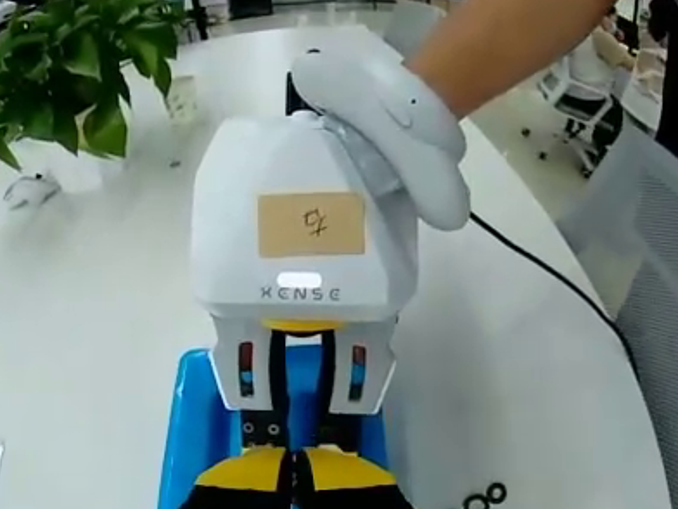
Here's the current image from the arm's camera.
width of the tan sticker @ (298, 222) in scene	1.5 centimetres
the tan sticker @ (298, 222) actual length	2.5 centimetres
depth order the potted plant @ (52, 66) vs the blue container @ (203, 437) - farther	the potted plant
d(the blue container @ (203, 437), the potted plant @ (52, 66))	39.1 centimetres
